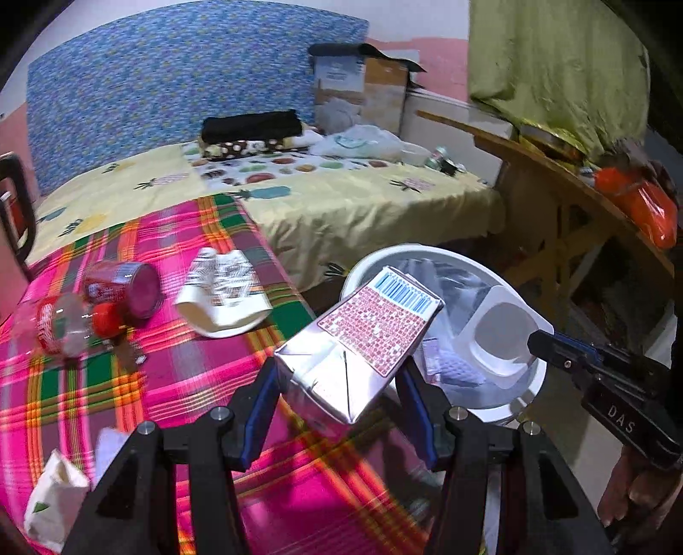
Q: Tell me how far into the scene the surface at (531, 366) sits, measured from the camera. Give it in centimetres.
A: Approx. 21.6 cm.
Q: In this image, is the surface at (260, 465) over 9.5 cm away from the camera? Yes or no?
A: Yes.
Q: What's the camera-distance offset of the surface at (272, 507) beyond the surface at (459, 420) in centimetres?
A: Approx. 4.6 cm.
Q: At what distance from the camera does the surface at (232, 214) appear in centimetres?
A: Approx. 34.9 cm.
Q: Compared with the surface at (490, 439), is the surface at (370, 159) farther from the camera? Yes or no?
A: Yes.
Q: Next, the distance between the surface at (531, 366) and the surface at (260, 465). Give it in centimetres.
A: Approx. 26.9 cm.
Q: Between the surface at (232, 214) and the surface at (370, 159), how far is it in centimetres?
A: Approx. 80.2 cm.
